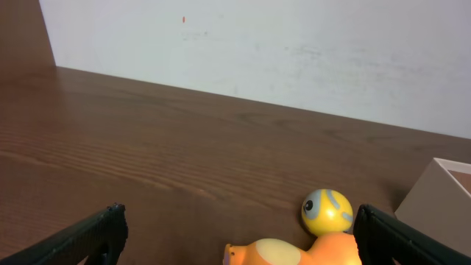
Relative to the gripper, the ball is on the right.
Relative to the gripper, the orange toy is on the right.
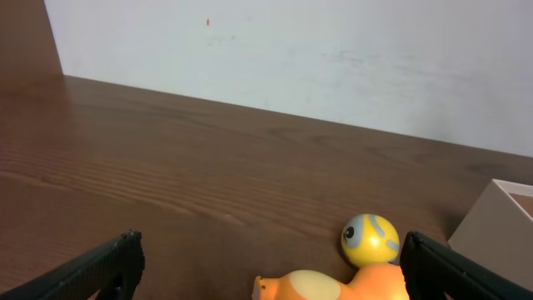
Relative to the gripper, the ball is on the right.
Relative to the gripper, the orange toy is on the right.
